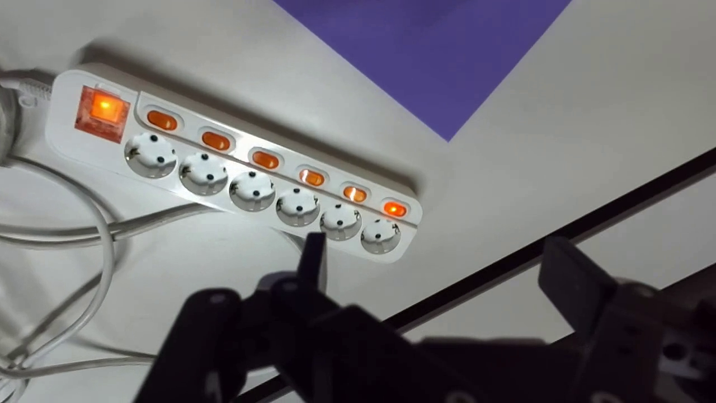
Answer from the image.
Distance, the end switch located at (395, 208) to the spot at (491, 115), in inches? Roughly 5.2 inches
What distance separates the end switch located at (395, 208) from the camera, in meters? Roughly 0.384 meters
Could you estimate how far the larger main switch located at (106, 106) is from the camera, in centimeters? Roughly 31.0 centimeters
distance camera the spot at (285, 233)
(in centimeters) Roughly 40.9 centimeters
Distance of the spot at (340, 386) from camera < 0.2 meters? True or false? True
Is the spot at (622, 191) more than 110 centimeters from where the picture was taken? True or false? False
